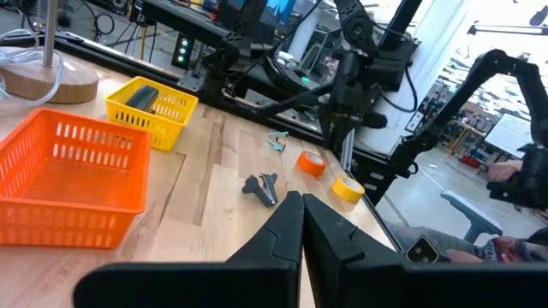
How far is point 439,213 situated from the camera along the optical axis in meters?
2.79

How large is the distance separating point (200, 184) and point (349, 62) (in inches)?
15.30

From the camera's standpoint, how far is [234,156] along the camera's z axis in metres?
0.52

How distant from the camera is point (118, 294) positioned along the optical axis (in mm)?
36

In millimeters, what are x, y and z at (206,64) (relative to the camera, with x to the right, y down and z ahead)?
(-165, -220, 659)

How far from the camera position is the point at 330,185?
1.973ft

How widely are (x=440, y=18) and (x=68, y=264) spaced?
3.86 m

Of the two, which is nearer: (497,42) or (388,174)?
(388,174)

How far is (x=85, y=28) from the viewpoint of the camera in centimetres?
323.2

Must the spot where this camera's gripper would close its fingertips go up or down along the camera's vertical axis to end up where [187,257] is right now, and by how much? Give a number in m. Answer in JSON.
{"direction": "down", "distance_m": 0.083}

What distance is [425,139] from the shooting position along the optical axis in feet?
2.74

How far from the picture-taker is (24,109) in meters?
0.38

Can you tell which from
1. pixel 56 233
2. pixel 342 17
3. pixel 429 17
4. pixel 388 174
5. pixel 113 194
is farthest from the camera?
pixel 429 17

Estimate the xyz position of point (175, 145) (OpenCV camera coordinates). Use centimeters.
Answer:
(-17.0, -2.0, 46.9)

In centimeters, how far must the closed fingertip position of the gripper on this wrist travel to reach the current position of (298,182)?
43.9

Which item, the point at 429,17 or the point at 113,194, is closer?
the point at 113,194

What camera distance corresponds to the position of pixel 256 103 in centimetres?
88.6

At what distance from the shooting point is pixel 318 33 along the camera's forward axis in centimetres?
343.6

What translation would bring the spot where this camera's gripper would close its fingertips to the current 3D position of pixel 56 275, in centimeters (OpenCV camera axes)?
(-18.1, 7.4, 10.4)

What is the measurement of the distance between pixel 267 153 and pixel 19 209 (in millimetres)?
446

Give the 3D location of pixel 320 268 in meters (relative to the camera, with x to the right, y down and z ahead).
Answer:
(0.012, 0.031, 0.077)

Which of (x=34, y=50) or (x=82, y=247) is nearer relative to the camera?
(x=82, y=247)

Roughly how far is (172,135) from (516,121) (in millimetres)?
4323

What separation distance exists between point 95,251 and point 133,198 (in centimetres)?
5.7

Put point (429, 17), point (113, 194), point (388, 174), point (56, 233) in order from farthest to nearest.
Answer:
1. point (429, 17)
2. point (388, 174)
3. point (113, 194)
4. point (56, 233)

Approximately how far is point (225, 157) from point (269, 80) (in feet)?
2.08

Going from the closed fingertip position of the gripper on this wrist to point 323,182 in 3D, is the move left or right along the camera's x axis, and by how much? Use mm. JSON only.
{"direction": "right", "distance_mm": 91}
